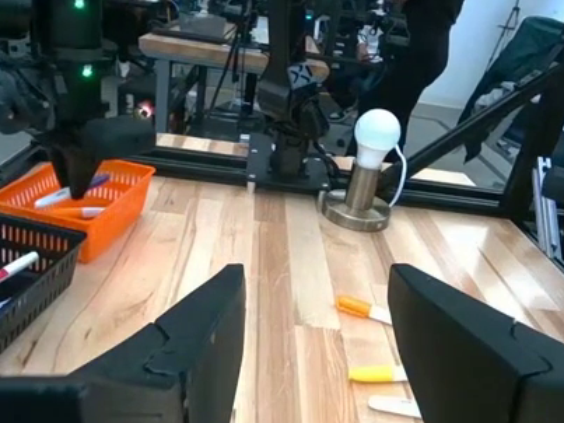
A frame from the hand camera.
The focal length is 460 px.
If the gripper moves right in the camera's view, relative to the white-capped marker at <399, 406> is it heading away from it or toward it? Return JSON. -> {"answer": "toward it"}
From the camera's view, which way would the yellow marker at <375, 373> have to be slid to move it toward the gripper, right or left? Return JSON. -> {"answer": "left"}
